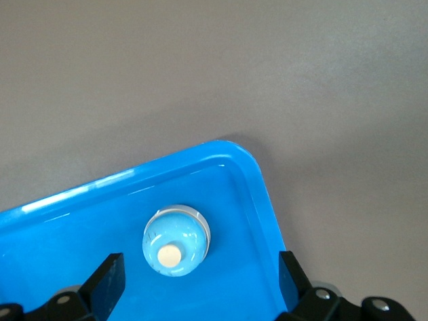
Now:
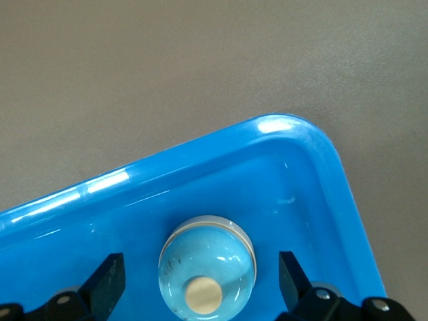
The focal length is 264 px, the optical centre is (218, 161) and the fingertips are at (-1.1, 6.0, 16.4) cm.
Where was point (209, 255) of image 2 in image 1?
[176, 231]
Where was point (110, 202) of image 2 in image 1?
[111, 194]
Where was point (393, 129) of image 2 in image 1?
[307, 149]
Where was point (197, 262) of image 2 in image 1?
[167, 235]
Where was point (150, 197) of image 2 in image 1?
[140, 190]
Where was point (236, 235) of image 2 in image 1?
[195, 219]
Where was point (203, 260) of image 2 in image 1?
[171, 235]
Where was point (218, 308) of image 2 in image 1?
[178, 264]
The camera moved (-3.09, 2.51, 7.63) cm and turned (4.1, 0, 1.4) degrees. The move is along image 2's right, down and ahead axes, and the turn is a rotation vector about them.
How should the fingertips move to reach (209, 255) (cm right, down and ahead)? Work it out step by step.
Match in image 1: (176, 231)
Lens distortion: small
Corrected for the turn = (176, 231) rotated by (-4.1, 0, -1.4) degrees = (177, 253)
Parallax in x = 177 − 209 = -32 px
Pixels from centre = 177 − 218 = -41 px
Depth = (focal length × move right − pixels from centre × move ahead) ÷ parallax = (264 × (-3.09) − (-41) × 7.63) ÷ (-32) = (-815.76 − (-312.83)) ÷ (-32) = -502.93 ÷ (-32) = 15.7 cm
Right of the camera = (x − centre x) × depth ÷ focal length = (209 − 218) × 15.7 ÷ 264 = -0.5 cm
Down from the camera = (y − centre y) × depth ÷ focal length = (255 − 161) × 15.7 ÷ 264 = 5.6 cm
From the fingertips = (right, down, depth) − fingertips = (-0.5, 5.6, 15.7) − (-1.1, 6.0, 16.4) = (0.6, -0.4, -0.7) cm
Between the fingers? yes
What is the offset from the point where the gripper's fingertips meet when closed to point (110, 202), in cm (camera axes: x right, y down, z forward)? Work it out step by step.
Match in image 1: (111, 194)
Lens distortion: small
Corrected for the turn = (111, 194) rotated by (-4.1, 0, -1.4) degrees = (111, 216)
Parallax in y = 216 − 202 = 14 px
Pixels from centre = 216 − 161 = 55 px
Depth = (focal length × move down − pixels from centre × move ahead) ÷ parallax = (264 × 2.51 − 55 × 7.63) ÷ 14 = (662.64 − 419.65) ÷ 14 = 242.99 ÷ 14 = 17.4 cm
Right of the camera = (x − centre x) × depth ÷ focal length = (110 − 218) × 17.4 ÷ 264 = -7.1 cm
Down from the camera = (y − centre y) × depth ÷ focal length = (202 − 161) × 17.4 ÷ 264 = 2.7 cm
From the fingertips = (right, down, depth) − fingertips = (-7.1, 2.7, 17.4) − (-1.1, 6.0, 16.4) = (-6.0, -3.3, 1.0) cm
Between the fingers? no
